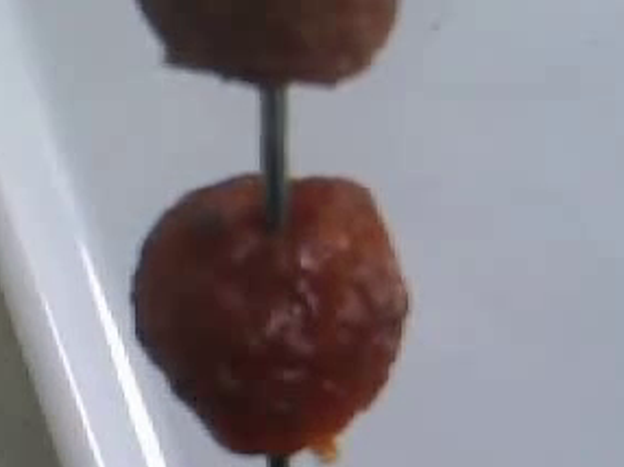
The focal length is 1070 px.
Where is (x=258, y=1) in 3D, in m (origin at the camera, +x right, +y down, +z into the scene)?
(-0.004, -0.018, 0.084)

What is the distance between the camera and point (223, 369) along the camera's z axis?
0.09 meters

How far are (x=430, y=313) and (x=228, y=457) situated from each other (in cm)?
4.7

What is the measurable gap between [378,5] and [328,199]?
1.8cm

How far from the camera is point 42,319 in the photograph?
0.617 feet

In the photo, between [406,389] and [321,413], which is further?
[406,389]

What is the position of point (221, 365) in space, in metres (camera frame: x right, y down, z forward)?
(-0.008, 0.012, 0.093)

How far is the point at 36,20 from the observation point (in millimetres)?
203

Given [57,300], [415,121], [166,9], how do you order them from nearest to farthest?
[166,9]
[57,300]
[415,121]

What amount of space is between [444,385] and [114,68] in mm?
87

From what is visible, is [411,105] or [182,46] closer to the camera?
[182,46]

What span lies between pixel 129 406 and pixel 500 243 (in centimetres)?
7.7

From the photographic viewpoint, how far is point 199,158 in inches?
8.01

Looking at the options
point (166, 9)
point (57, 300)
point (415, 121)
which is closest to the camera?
point (166, 9)

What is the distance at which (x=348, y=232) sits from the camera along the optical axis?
9.6cm

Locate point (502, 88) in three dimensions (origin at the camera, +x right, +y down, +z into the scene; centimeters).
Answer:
(3.7, -2.8, 21.5)

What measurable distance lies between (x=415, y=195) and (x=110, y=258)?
60 mm

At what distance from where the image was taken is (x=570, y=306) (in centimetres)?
21.0

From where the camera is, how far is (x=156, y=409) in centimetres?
19.5

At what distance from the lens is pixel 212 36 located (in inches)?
3.38

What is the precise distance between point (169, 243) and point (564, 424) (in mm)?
129

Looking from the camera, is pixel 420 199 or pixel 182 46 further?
pixel 420 199

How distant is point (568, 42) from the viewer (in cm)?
21.8
